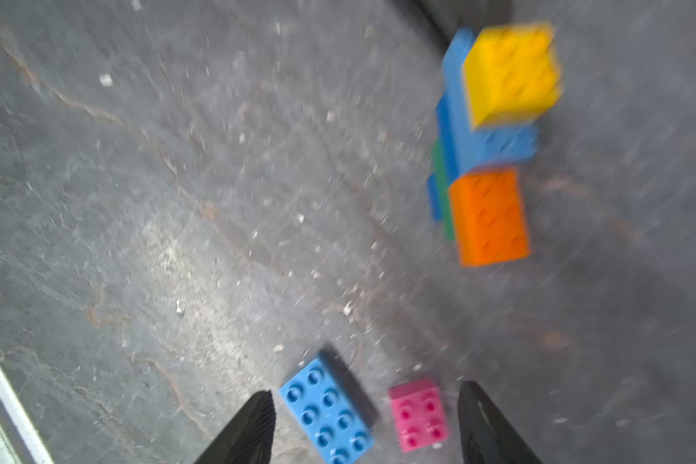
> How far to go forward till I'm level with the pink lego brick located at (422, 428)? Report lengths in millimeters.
57 millimeters.
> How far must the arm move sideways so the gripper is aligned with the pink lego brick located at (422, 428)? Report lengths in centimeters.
Best guess: 4.0 centimeters right.
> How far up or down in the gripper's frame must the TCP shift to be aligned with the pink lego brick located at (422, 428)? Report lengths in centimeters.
Move the gripper 9.2 centimeters down.
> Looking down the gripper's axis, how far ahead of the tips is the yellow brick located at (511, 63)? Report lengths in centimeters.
Around 8.4 centimeters forward.
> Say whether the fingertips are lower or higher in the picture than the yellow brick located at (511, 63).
In the picture, the fingertips appear lower than the yellow brick located at (511, 63).
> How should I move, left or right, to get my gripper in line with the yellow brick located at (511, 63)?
Easy: right.
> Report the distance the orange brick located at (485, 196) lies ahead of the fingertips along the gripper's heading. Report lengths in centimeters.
9.2 centimeters or so.
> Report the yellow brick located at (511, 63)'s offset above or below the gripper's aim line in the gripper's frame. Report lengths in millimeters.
It's 99 millimeters up in the gripper's frame.
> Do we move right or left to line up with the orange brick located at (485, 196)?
Right for the orange brick located at (485, 196).
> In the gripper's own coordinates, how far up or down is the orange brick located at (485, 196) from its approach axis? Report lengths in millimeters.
It's 42 millimeters up.
